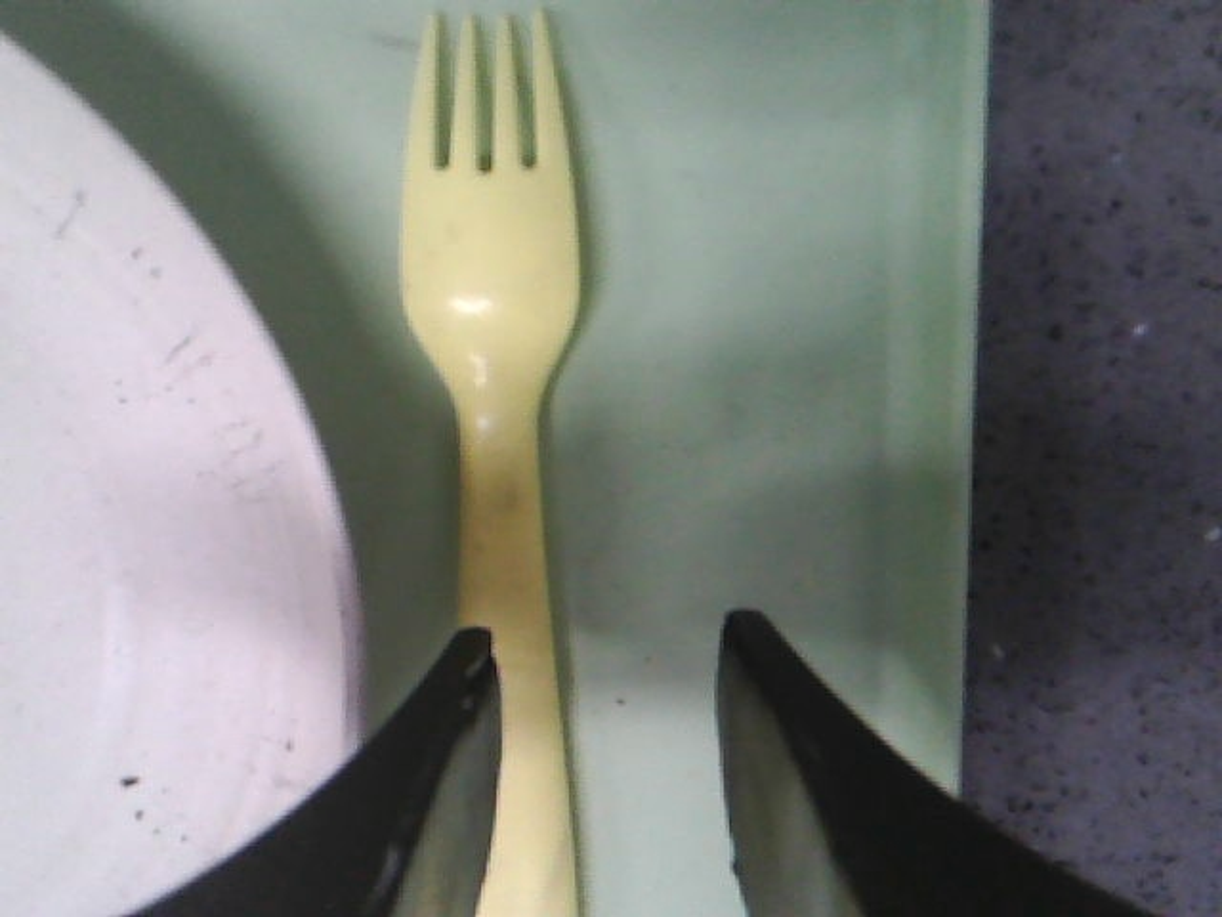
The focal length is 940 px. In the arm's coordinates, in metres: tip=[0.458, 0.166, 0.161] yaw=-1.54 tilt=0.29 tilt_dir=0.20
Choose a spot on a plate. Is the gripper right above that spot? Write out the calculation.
Plate: at (180, 625)
Spot straight below the gripper: (637, 618)
Offset right in the image ~ -0.070 m
Offset up in the image ~ 0.002 m
Image right, in the arm's axes = (cos(yaw), sin(yaw)) = (cos(-1.54), sin(-1.54)) = (0.031, -1.000)
Image up, in the arm's axes = (-sin(yaw), cos(yaw)) = (1.000, 0.031)
Move = offset right * image right + offset up * image up = -0.070 * (0.031, -1.000) + 0.002 * (1.000, 0.031) = (0.000, 0.070) m
Goal = tip + move = (0.458, 0.166) + (0.000, 0.070) = (0.458, 0.236) m
Length of the move = sqrt(0.000**2 + 0.070**2) = 0.070 m
Lined up (within 0.02 m)? 0.070 >= 0.02, so no
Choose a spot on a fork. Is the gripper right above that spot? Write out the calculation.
Fork: at (489, 224)
Spot straight below the gripper: (637, 618)
Offset right in the image ~ -0.019 m
Offset up in the image ~ 0.062 m
Image right, in the arm's axes = (cos(yaw), sin(yaw)) = (cos(-1.54), sin(-1.54)) = (0.031, -1.000)
Image up, in the arm's axes = (-sin(yaw), cos(yaw)) = (1.000, 0.031)
Move = offset right * image right + offset up * image up = -0.019 * (0.031, -1.000) + 0.062 * (1.000, 0.031) = (0.061, 0.021) m
Goal = tip + move = (0.458, 0.166) + (0.061, 0.021) = (0.519, 0.187) m
Length of the move = sqrt(0.061**2 + 0.021**2) = 0.065 m
Lined up (within 0.02 m)? 0.065 >= 0.02, so no
